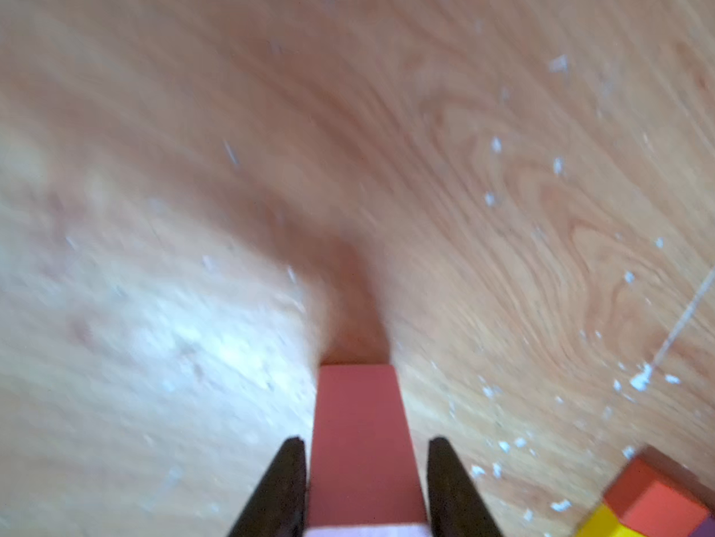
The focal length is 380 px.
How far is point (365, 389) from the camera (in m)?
0.130
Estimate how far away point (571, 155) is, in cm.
14.1
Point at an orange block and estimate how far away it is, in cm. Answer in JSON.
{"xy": [651, 503], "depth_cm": 19.7}
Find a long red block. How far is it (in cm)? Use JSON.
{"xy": [366, 529], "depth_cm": 8.3}
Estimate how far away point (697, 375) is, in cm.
19.7
